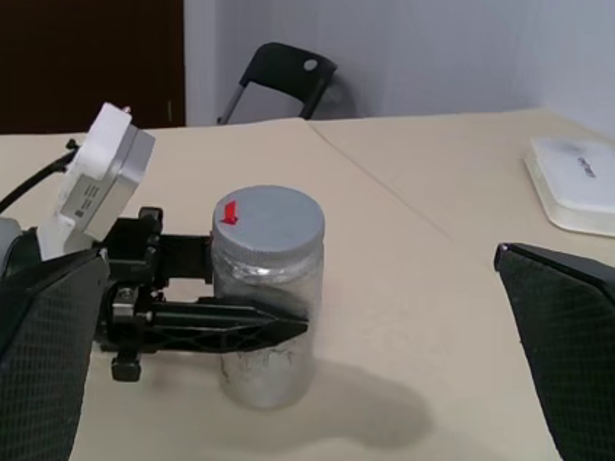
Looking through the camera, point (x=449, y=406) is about 0.311 m away.
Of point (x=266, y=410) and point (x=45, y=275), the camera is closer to point (x=45, y=275).
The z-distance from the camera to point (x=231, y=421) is 0.286 m.
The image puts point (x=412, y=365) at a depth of 0.338 m.
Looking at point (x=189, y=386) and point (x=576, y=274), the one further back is point (x=189, y=386).
